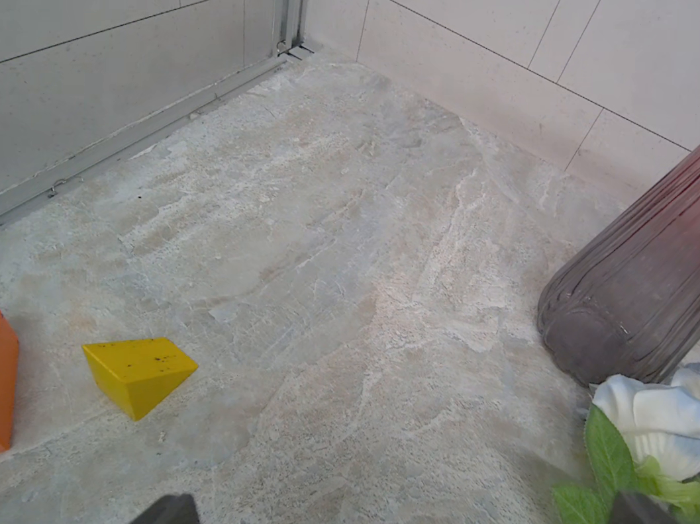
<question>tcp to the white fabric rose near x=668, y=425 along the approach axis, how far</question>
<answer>126 millimetres more.</answer>
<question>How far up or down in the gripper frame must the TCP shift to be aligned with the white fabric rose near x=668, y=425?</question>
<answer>Go 113 millimetres down.</answer>
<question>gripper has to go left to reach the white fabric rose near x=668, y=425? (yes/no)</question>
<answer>no</answer>
